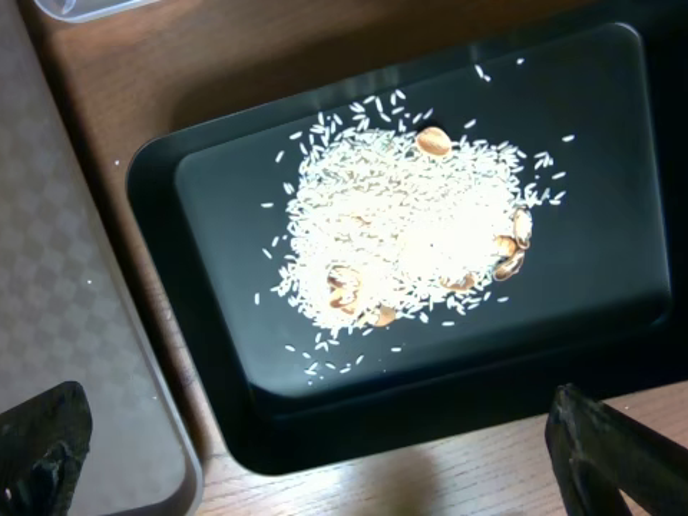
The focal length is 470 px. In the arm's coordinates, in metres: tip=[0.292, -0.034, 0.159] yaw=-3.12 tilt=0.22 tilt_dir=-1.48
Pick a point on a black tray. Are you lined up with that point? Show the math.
Black tray: at (624, 321)
Spot straight below the gripper: (318, 256)
Gap right in the image ≈ 0.174 m
Gap up in the image ≈ -0.037 m
Image right, in the arm's axes = (cos(yaw), sin(yaw)) = (cos(-3.12), sin(-3.12)) = (-1.000, -0.022)
Image up, in the arm's axes = (-sin(yaw), cos(yaw)) = (0.022, -1.000)
Move = gap right · image right + gap up · image up = 0.174 · (-1.000, -0.022) + (-0.037) · (0.022, -1.000) = (-0.175, 0.033) m
New position = tip + move = (0.292, -0.034) + (-0.175, 0.033) = (0.117, -0.001) m
Length of the move = √((-0.175)² + 0.033²) = 0.178 m
Lined up (within 0.02 m)? 0.178 ≥ 0.02, so no
